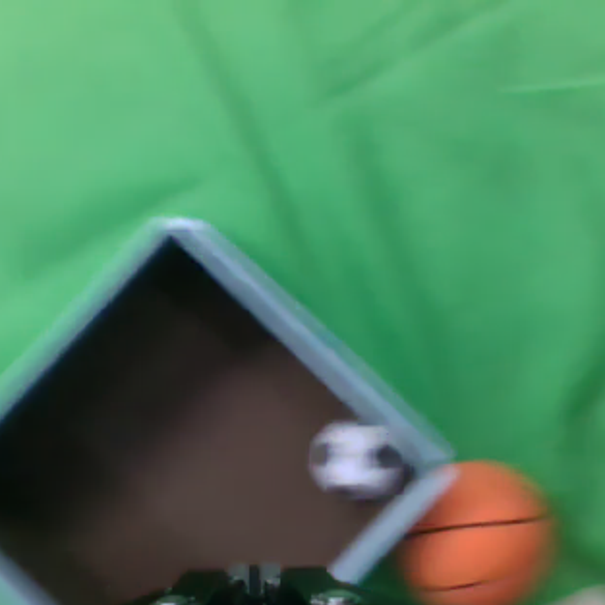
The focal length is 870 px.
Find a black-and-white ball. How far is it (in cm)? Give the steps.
Location: (362, 472)
Opposite edges: (361, 424), (361, 499)
Size in pixels = 499 - 424 = 75 px
Real size ≈ 3.1 cm
Depth = focal length · real size / size in pixels = 870 · 3.1 / 75 = 36.0 cm
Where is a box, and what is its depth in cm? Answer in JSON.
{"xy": [116, 476], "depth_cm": 39.9}
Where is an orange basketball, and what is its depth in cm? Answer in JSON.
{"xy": [478, 547], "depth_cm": 33.2}
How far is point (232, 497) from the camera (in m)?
0.394
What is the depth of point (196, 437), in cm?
39.6
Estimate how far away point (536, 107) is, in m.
0.385
